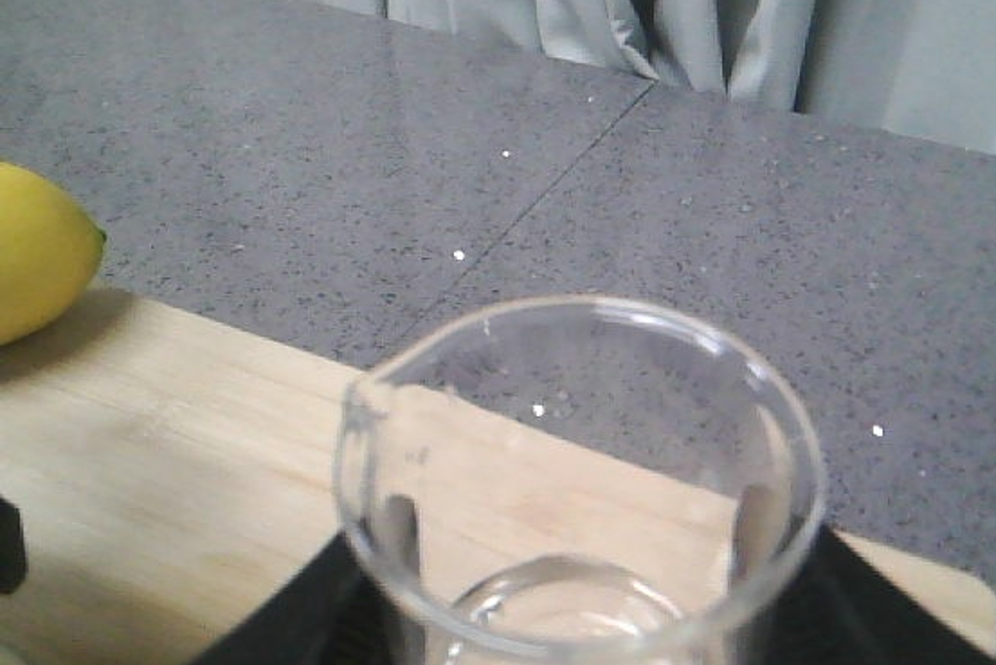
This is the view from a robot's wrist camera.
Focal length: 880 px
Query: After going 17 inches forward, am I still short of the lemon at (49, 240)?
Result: No.
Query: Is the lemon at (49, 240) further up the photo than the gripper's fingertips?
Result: Yes.
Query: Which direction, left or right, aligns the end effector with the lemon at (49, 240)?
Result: Left.
